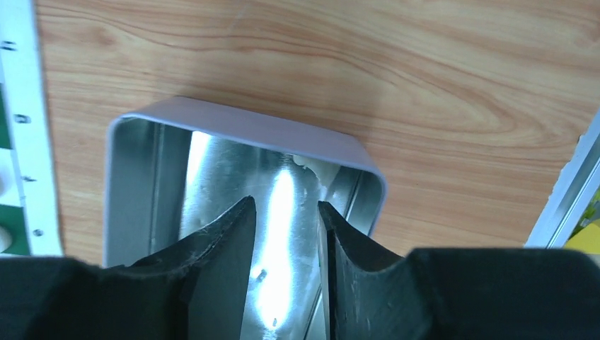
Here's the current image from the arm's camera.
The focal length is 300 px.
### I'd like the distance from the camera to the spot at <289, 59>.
It's about 15.5 centimeters away.

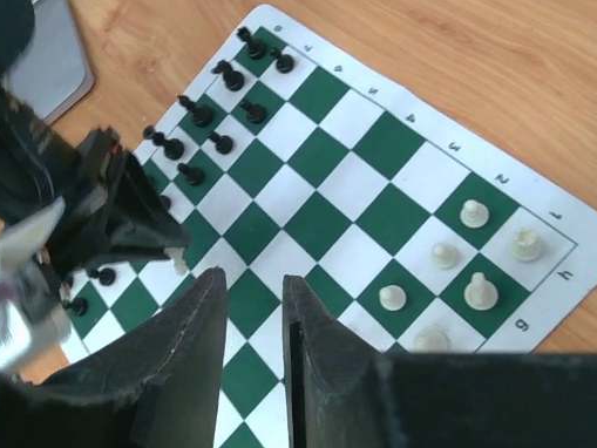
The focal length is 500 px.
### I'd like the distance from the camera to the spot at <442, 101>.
It's about 34.8 centimeters away.

